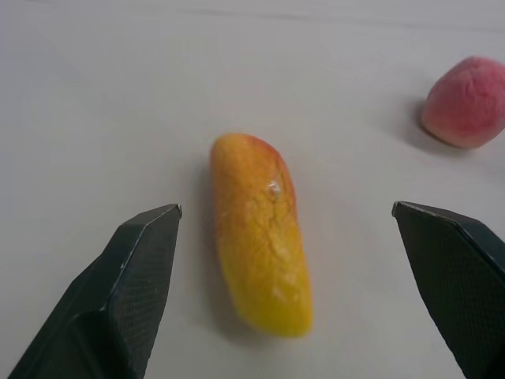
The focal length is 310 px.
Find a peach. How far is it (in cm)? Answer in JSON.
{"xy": [463, 112], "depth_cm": 21.8}
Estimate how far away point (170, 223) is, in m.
0.09
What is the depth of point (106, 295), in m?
0.06
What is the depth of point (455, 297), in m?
0.07
